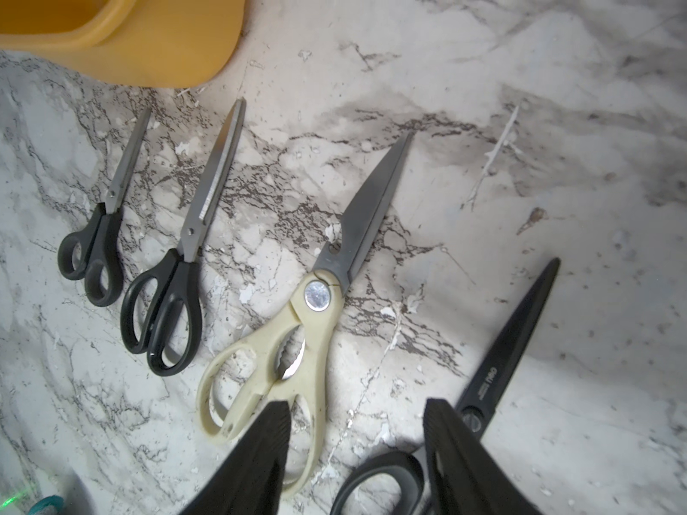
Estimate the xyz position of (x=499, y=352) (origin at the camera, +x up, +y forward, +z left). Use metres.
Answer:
(-0.038, 0.123, -0.067)

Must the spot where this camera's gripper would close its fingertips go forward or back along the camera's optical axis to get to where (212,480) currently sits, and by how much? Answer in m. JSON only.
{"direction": "back", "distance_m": 0.031}

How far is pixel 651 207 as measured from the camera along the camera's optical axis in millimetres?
107

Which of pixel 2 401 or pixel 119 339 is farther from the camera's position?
pixel 2 401

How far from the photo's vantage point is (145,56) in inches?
5.60

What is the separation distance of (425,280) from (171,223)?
16.4 centimetres

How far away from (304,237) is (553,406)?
0.134 m

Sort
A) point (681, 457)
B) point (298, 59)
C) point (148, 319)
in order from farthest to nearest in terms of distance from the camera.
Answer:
point (148, 319)
point (298, 59)
point (681, 457)

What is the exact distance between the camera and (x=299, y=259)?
0.159 metres

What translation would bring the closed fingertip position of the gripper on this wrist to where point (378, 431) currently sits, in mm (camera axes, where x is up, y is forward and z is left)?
(-31, 50, -16)

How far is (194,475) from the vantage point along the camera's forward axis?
0.622ft

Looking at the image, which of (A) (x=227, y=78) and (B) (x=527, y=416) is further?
(A) (x=227, y=78)

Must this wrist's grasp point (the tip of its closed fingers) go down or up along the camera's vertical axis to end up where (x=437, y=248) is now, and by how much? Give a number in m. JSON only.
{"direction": "up", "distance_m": 0.054}

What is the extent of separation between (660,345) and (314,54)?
0.193 m

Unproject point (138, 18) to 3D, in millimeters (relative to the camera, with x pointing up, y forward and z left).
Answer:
(93, 121, 86)

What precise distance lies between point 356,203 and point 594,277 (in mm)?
103

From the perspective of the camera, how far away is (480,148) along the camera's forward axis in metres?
0.126

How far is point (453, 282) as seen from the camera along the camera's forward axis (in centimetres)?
13.2

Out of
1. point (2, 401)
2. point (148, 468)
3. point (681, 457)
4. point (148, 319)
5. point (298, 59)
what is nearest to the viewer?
point (681, 457)

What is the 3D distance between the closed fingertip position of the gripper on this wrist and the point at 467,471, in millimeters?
41

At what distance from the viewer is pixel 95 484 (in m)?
0.224

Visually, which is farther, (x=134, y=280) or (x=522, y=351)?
(x=134, y=280)

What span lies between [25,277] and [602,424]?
0.401 metres

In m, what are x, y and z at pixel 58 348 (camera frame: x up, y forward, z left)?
(-0.069, 0.236, 0.230)

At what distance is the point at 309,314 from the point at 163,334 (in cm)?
10.8

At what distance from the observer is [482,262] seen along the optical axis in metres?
0.127

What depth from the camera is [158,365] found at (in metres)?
0.187
